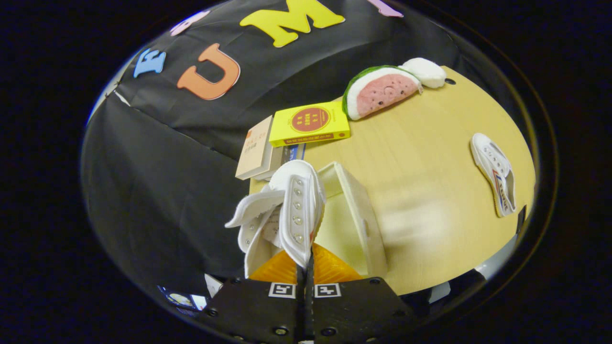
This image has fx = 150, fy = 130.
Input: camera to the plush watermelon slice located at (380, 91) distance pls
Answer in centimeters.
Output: 36.1
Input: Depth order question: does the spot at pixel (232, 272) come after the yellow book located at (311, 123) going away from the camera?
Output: yes
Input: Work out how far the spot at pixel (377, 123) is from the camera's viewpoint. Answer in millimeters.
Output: 431
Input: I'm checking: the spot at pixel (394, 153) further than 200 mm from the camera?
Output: yes
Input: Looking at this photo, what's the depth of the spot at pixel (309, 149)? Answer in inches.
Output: 21.5
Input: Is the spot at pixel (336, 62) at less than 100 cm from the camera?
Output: yes
